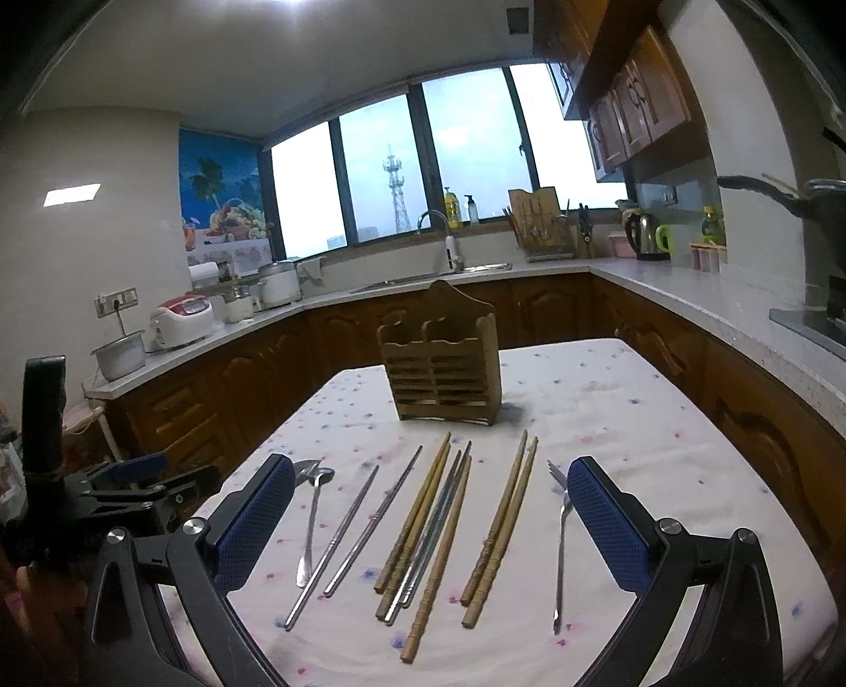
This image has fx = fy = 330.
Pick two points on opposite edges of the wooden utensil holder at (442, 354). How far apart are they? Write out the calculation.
Actual size ~ 18.9 cm
Edges: (433, 283), (443, 418)
Size in pixels = sqrt((443 - 433)**2 + (418 - 283)**2) = 135 px
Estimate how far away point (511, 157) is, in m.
1.75
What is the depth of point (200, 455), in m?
0.97
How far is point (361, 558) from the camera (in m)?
0.24
